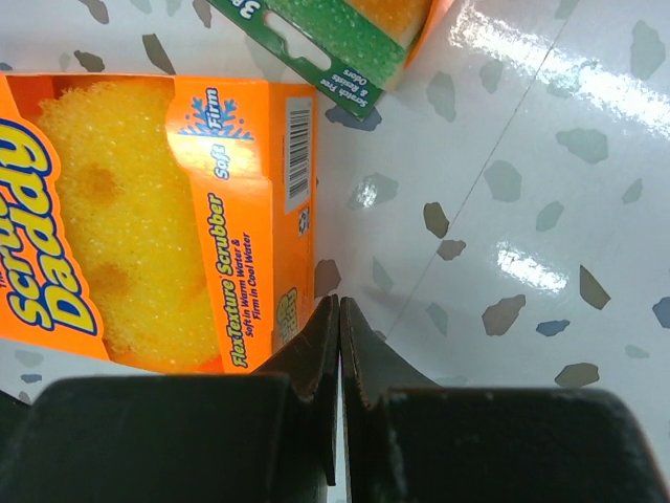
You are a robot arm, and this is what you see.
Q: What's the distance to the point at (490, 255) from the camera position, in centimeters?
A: 15.1 centimeters
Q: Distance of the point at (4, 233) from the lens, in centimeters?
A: 14.6 centimeters
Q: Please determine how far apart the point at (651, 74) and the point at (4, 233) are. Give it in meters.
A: 0.220 meters
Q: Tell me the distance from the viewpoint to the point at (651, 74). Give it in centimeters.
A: 12.1 centimeters
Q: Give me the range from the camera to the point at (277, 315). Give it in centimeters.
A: 13.6 centimeters
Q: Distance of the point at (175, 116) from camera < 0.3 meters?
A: Yes
